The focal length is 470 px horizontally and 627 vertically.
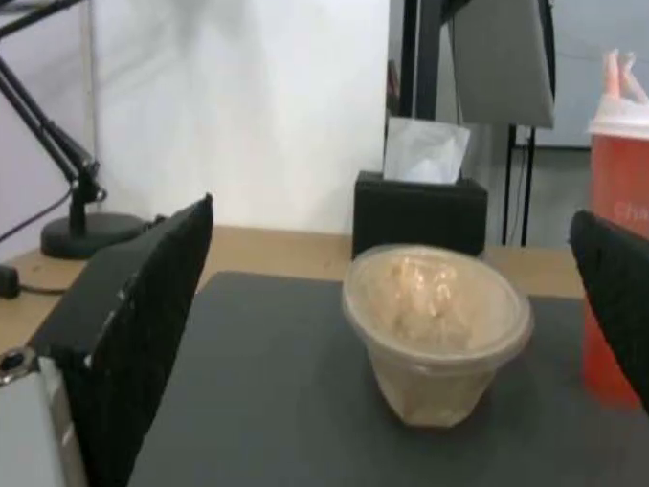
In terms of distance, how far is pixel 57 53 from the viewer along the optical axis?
828 millimetres

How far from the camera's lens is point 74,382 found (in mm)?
79

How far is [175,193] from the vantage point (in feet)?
2.882

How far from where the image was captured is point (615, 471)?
1.010ft

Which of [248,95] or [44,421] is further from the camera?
[248,95]

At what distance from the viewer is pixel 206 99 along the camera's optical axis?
84.6cm

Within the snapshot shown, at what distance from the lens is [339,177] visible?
2.766ft

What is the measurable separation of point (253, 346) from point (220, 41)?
20.48 inches

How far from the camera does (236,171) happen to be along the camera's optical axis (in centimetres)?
86.0

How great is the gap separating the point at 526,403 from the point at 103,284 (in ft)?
1.208

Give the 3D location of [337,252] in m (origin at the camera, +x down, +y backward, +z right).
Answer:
(0.009, -0.745, 0.022)

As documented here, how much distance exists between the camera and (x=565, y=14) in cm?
242.0

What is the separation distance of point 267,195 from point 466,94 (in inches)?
56.98

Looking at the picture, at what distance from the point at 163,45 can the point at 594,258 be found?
2.810 feet

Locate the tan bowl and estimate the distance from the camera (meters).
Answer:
[437, 330], 0.418 meters

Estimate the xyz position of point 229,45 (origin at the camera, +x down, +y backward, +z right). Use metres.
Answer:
(-0.264, -0.829, -0.167)

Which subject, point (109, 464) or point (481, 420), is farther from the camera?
point (481, 420)

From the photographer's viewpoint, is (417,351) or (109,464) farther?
(417,351)
